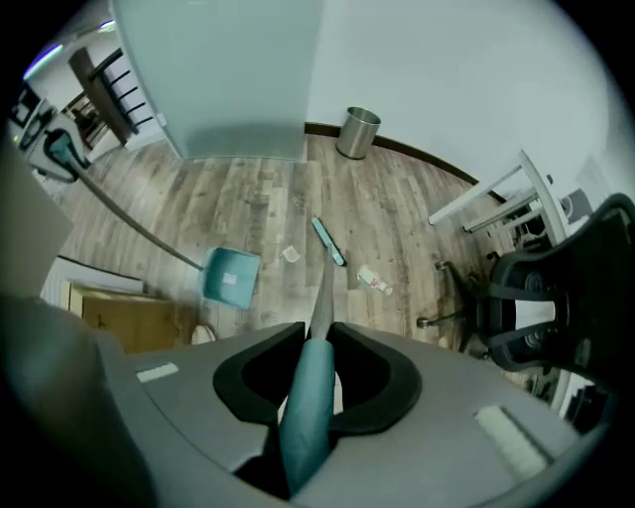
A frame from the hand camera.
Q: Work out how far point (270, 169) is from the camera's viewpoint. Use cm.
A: 82.8 centimetres
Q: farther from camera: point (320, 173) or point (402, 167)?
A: point (402, 167)
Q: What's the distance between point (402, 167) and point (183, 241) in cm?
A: 160.4 centimetres
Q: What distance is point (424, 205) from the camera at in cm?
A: 96.9 centimetres
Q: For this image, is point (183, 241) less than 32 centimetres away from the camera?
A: no
